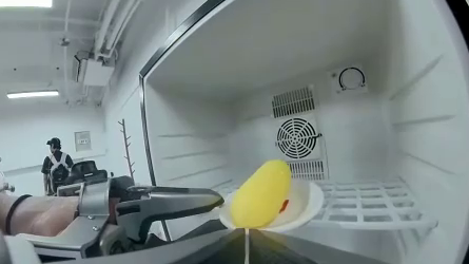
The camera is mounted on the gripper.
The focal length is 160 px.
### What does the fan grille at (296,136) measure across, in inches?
3.2

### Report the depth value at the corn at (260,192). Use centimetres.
14.2

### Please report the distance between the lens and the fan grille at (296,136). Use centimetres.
30.7

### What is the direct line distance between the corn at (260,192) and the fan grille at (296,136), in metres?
0.197

